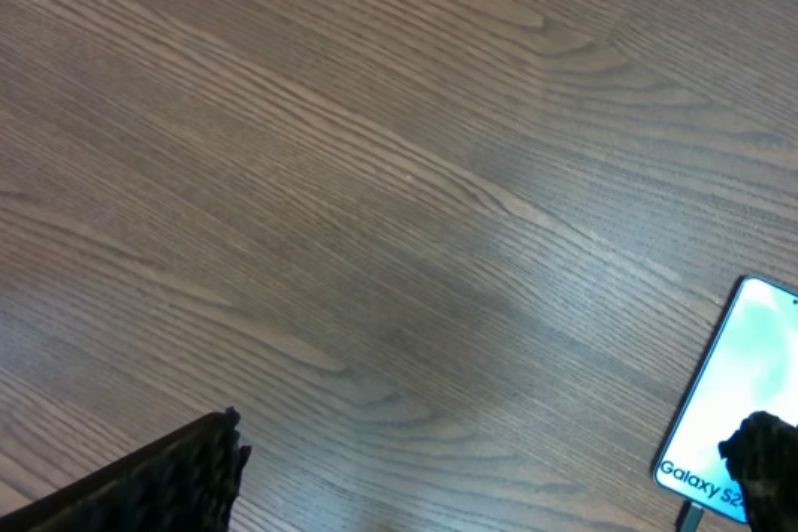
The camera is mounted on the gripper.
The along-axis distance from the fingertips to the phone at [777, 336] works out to 8.1 inches.
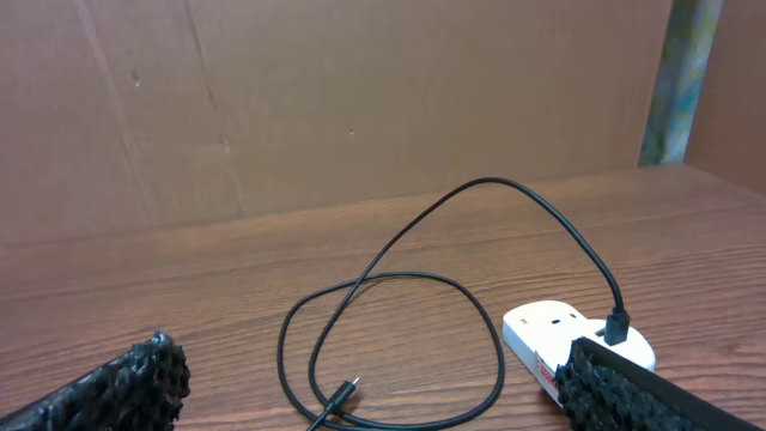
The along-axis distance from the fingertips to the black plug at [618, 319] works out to 4.6 inches.
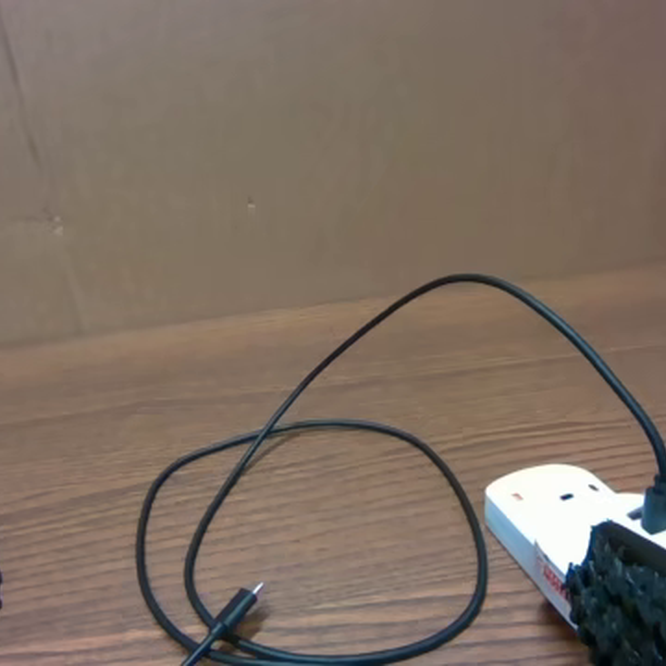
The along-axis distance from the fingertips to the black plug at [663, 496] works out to 4.6 inches.
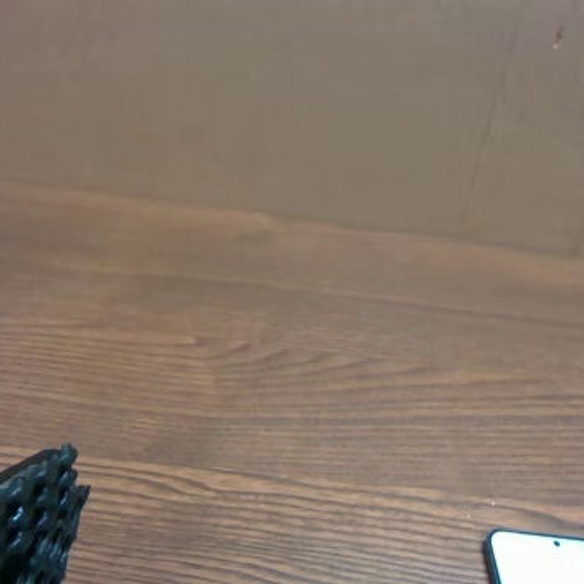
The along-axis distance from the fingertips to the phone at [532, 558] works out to 4.4 inches.
